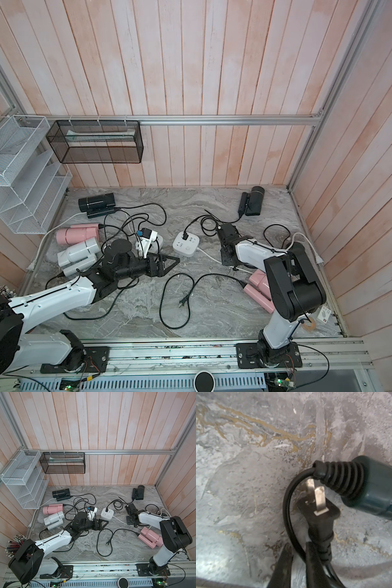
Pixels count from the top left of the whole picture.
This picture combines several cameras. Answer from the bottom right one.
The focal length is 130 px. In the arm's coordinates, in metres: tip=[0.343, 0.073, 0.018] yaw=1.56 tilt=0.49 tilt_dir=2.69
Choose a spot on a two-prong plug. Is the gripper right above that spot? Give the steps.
Two-prong plug: at (320, 513)
Spot straight below the gripper: (299, 547)
Gap right in the image ≈ 0.012 m
Gap up in the image ≈ 0.026 m
Image right, in the arm's axes = (cos(yaw), sin(yaw)) = (cos(1.56), sin(1.56)) = (0.011, 1.000)
Image up, in the arm's axes = (-sin(yaw), cos(yaw)) = (-1.000, 0.011)
Move = gap right * image right + gap up * image up = 0.012 * (0.011, 1.000) + 0.026 * (-1.000, 0.011) = (-0.026, 0.012) m
New position = tip + move = (0.343, 0.073) + (-0.026, 0.012) = (0.317, 0.085) m
Length of the move = sqrt((-0.026)^2 + 0.012^2) = 0.029 m
Lined up (within 0.02 m)? 0.029 >= 0.02, so no
